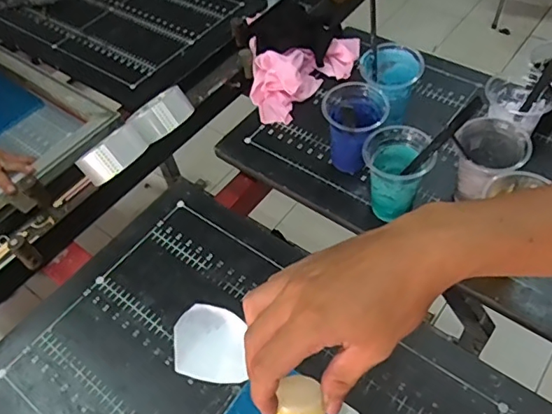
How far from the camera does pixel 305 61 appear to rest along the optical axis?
89.5 centimetres

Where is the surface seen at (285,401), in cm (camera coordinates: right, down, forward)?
(0.6, 12.6, 33.2)

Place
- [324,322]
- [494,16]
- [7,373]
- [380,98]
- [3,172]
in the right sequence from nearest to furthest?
[324,322] → [7,373] → [380,98] → [3,172] → [494,16]

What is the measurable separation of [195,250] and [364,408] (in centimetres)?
30.4

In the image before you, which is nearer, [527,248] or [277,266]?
[527,248]

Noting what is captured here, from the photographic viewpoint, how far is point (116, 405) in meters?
0.592

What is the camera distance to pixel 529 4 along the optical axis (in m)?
2.187

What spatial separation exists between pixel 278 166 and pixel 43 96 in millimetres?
476

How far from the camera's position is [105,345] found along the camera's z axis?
0.638 metres

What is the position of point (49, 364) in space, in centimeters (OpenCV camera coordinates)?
(-28.1, 19.5, 63.0)

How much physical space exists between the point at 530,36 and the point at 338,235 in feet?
6.043

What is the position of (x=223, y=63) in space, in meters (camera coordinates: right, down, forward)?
(-0.098, -0.267, 0.951)

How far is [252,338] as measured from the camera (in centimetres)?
33.1

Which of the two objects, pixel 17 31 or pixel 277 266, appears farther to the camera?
pixel 17 31

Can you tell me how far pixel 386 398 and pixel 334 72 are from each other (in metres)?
0.565

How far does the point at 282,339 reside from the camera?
30.5 cm

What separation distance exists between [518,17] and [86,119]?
197.7 centimetres

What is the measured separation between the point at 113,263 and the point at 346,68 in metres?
0.514

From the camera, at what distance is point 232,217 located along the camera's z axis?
736 millimetres

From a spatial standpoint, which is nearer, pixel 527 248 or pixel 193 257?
pixel 527 248

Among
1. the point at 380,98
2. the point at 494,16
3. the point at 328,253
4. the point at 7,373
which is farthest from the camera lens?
the point at 494,16

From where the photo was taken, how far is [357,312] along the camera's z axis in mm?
296

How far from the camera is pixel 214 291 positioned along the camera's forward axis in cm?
66.8
